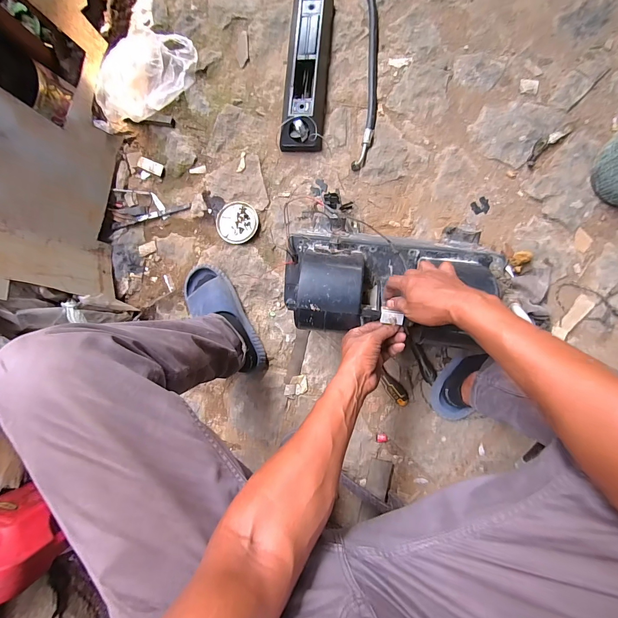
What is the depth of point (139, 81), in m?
0.77
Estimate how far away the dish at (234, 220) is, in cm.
82.5
